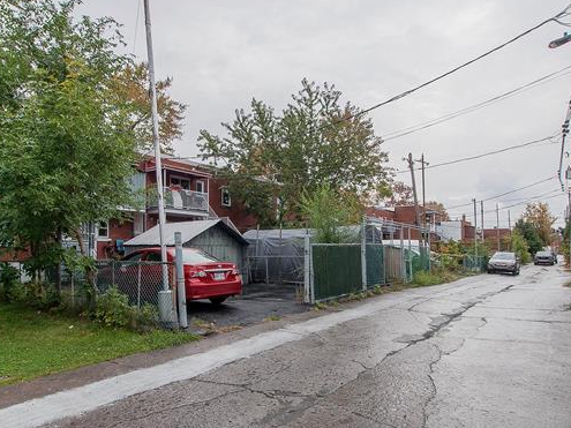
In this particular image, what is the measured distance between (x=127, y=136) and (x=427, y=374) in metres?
7.04

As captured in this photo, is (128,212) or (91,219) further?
(128,212)

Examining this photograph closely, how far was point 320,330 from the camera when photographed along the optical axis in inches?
337

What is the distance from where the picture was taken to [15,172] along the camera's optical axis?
7524 mm

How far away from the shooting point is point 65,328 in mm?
8260

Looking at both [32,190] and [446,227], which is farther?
[446,227]

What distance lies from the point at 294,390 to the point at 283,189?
80.4 feet

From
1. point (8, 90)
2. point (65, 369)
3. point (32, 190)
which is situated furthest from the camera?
point (8, 90)

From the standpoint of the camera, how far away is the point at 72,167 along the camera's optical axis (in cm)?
814

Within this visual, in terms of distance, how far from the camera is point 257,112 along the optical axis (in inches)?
1175

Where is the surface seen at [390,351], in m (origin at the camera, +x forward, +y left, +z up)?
(6.75, -1.66, -2.17)

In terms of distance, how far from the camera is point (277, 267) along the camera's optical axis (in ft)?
60.6

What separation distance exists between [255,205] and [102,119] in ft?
70.9

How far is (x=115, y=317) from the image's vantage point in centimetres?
810

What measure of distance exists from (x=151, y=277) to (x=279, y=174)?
21298 millimetres

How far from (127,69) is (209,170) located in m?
10.2

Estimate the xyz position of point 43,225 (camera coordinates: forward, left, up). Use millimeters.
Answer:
(8472, 4780, -231)

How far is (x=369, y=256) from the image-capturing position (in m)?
15.3

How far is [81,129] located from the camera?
806 centimetres

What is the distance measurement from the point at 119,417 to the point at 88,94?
668 centimetres

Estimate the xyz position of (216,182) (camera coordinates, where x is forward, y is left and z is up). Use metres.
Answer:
(31.87, 5.11, 2.28)

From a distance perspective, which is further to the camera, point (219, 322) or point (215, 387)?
point (219, 322)

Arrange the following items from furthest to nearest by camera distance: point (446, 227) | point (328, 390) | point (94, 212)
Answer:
point (446, 227) → point (94, 212) → point (328, 390)
